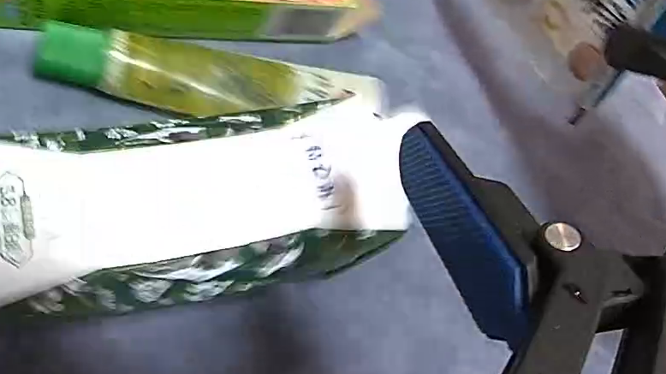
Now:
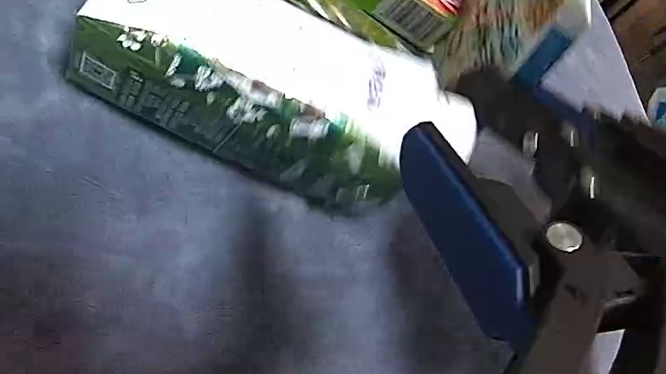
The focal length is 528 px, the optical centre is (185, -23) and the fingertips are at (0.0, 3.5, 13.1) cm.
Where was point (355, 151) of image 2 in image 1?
[338, 242]
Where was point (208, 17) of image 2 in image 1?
[108, 218]
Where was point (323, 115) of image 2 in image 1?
[290, 239]
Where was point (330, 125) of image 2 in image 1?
[303, 241]
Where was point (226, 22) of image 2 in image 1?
[131, 210]
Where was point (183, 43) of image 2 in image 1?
[103, 270]
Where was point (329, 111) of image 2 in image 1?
[292, 231]
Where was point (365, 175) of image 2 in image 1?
[350, 252]
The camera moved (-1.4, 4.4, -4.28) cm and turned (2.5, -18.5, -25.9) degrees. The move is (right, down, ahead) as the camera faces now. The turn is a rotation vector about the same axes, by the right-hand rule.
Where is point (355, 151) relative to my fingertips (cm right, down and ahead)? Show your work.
Same point in image 1: (338, 242)
Lens distortion: too large to triangulate
Depth ~ 14.9 cm
Right of the camera ~ 5.2 cm
Down from the camera ~ 5.3 cm
Offset = (right, down, depth) - fingertips = (5.2, 5.3, 14.9) - (0.0, 3.5, 13.1) = (5.2, 1.8, 1.8) cm
Is that point where the fingertips would close? no
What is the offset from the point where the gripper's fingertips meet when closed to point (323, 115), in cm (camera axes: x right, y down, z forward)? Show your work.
Same point in image 1: (290, 239)
Lens distortion: too large to triangulate
Depth ~ 14.8 cm
Right of the camera ~ 4.1 cm
Down from the camera ~ 4.1 cm
Offset = (right, down, depth) - fingertips = (4.1, 4.1, 14.8) - (0.0, 3.5, 13.1) = (4.1, 0.6, 1.7) cm
Is that point where the fingertips would close? maybe
